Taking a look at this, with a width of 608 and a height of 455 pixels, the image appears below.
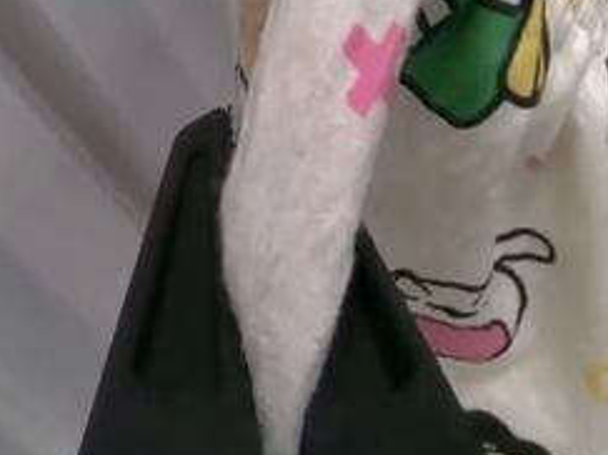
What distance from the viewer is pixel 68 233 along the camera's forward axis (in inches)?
45.13

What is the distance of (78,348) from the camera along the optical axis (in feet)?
3.983

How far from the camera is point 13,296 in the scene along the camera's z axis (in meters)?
1.102

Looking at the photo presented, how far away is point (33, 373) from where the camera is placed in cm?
116.1
